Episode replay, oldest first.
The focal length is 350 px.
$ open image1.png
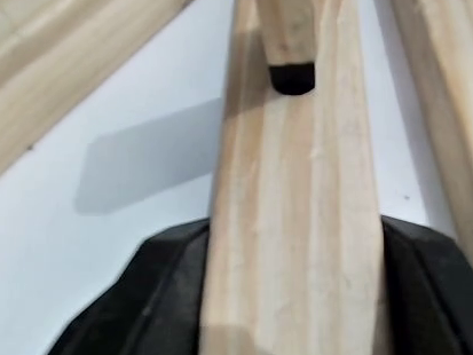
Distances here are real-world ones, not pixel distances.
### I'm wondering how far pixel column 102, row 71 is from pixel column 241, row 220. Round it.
9 cm or so.

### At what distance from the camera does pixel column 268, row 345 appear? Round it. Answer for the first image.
It's about 7 cm away.

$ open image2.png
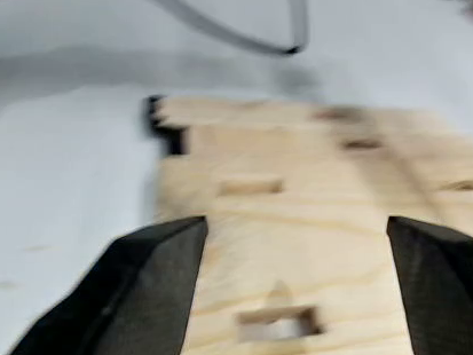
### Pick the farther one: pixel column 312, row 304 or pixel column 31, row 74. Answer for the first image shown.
Pixel column 31, row 74 is the more distant one.

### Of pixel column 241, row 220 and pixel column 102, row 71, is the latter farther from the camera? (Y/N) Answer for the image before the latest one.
Y

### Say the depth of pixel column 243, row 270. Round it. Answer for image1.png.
8 cm from the camera.

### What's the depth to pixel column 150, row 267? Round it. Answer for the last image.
It's about 7 cm away.

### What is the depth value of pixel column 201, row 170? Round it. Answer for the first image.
Approximately 11 cm.

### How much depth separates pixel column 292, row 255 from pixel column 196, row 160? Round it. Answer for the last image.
Approximately 6 cm.

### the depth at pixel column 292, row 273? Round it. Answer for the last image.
About 16 cm.

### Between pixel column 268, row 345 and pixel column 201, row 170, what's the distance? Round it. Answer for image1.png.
Roughly 6 cm in a straight line.

